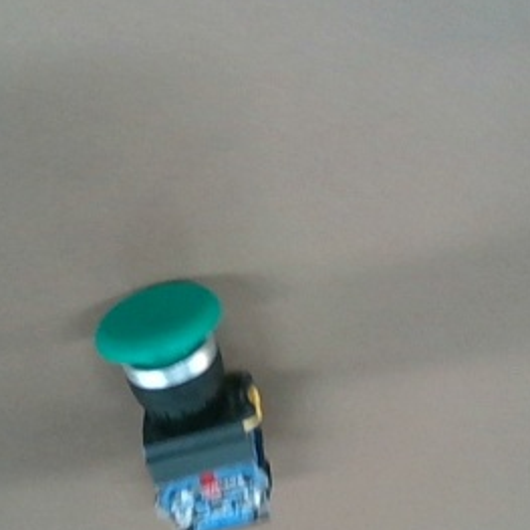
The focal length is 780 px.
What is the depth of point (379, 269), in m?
0.247
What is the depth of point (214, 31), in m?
0.214
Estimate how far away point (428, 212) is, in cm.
24.0
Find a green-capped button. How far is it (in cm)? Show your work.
Pixel: (162, 323)
Opposite edges: (102, 354), (215, 297)
Span in pixels = √((215 - 102)² + (354 - 297)²) = 127 px
Physical span ≈ 3.7 cm
Depth = focal length × physical span / span in pixels = 780 × 3.7 / 127 = 22.7 cm
